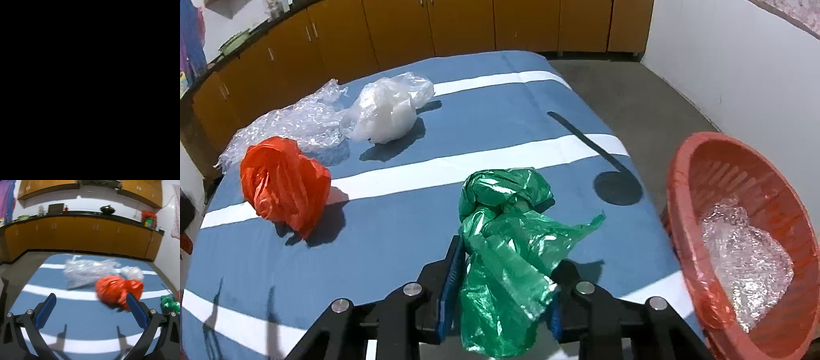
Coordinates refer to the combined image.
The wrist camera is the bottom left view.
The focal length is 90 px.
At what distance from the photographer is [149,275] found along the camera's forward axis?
1.032 feet

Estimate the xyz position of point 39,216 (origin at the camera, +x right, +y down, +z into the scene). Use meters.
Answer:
(-1.194, -1.256, 1.438)

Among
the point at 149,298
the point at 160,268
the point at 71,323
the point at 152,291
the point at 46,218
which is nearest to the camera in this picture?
the point at 71,323

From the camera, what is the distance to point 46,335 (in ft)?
0.37

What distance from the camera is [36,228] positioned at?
4.287 feet

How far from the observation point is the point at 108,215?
4.688ft

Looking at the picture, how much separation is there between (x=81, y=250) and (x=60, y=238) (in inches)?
18.70

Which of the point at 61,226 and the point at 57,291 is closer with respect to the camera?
the point at 57,291

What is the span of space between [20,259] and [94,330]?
76.65 inches

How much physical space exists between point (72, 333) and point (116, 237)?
1.58 m

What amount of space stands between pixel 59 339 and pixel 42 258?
5.282ft

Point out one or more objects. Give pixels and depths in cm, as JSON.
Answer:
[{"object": "orange bag", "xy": [114, 290], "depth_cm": 16.6}]

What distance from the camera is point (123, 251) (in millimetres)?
1589

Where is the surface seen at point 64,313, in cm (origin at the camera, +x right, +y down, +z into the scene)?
(-5.7, 9.7, 16.6)

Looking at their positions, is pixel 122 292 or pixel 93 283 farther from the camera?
pixel 93 283

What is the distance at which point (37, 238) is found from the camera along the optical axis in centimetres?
142.5

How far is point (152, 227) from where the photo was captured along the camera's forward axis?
1.45 m

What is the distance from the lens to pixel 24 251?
150.4 cm
